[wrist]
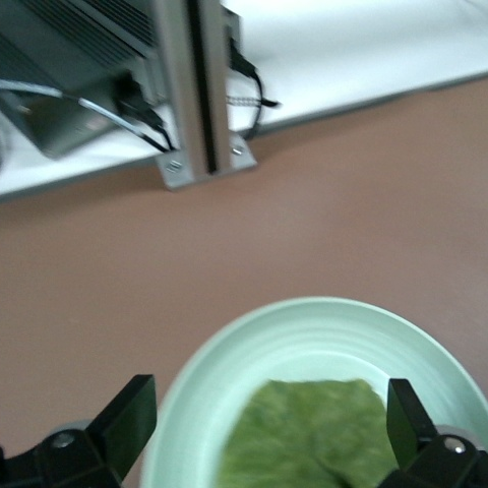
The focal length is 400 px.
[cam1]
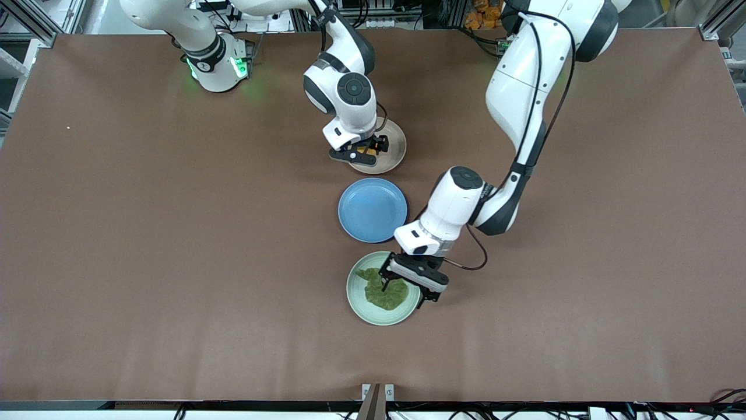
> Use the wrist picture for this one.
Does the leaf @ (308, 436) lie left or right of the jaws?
Right
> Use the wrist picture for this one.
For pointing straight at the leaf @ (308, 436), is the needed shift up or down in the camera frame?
Down
